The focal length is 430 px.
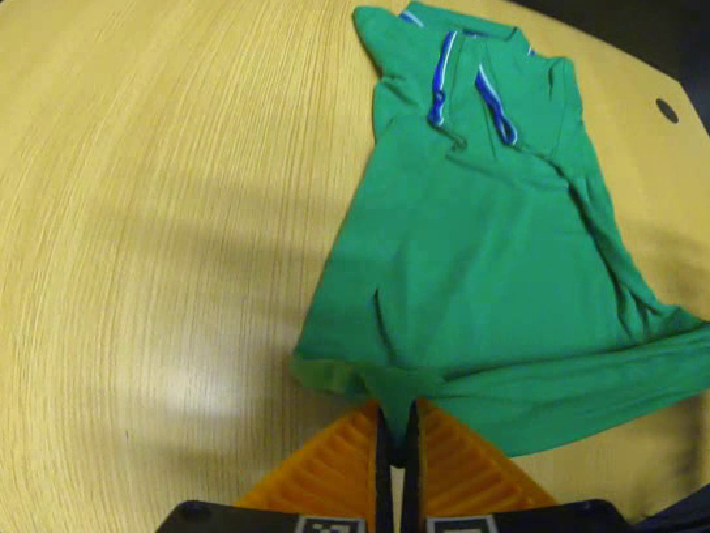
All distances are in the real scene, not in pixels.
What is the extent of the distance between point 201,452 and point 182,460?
0.014m

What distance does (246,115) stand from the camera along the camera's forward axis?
29.8 cm

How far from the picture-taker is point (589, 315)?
0.999 feet

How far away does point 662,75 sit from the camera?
52.2cm

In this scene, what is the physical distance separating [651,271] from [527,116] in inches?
8.84

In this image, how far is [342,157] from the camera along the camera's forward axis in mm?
305

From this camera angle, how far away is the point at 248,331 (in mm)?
248

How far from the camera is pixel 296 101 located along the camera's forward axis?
1.026ft

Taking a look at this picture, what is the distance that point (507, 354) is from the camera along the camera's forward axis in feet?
0.903

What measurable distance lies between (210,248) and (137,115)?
0.142 meters

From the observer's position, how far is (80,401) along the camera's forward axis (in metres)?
0.205

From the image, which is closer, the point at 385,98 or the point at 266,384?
the point at 266,384

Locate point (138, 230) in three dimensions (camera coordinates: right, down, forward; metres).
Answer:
(-0.144, -0.024, 0.249)

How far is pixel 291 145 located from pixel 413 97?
0.120 metres

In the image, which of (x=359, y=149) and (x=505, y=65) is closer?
(x=359, y=149)

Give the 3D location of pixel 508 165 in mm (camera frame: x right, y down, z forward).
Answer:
(132, -99, 333)

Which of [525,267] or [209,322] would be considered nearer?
[209,322]
